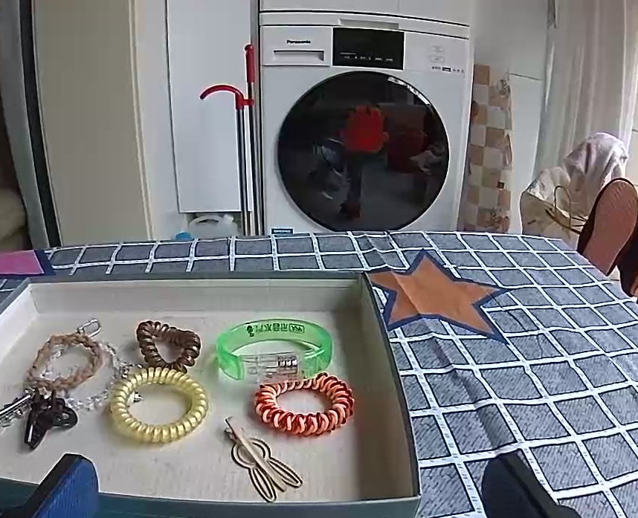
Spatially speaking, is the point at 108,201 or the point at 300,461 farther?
the point at 108,201

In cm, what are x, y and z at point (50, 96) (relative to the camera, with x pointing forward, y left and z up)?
(91.5, 62.7, 41.5)

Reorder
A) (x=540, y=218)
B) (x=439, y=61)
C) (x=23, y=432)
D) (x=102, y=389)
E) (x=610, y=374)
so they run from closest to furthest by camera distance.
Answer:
(x=23, y=432)
(x=102, y=389)
(x=610, y=374)
(x=540, y=218)
(x=439, y=61)

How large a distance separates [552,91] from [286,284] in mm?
1146

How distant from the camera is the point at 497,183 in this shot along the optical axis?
54.84 inches

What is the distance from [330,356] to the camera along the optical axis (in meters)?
0.283

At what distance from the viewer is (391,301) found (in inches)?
15.14

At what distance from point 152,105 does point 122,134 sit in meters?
0.145

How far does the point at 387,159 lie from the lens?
130.0 centimetres

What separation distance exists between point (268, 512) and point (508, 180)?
1430 mm

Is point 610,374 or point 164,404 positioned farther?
point 610,374

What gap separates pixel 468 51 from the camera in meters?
1.184

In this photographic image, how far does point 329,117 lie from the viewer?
1.247 m

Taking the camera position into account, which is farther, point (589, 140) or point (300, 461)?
point (589, 140)

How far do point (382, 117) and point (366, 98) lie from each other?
0.230 ft

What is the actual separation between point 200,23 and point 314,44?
0.325 metres

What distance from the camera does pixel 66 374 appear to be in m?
0.275

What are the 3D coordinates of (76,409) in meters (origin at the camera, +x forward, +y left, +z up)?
(0.244, 0.151, -0.090)

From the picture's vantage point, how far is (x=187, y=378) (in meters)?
0.259

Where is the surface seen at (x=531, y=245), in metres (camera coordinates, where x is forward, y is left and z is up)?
(0.520, -0.260, 0.023)

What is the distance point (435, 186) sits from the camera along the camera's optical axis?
52.74 inches

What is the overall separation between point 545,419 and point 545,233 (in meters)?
0.889

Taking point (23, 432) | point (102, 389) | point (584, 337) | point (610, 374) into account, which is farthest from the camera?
point (584, 337)
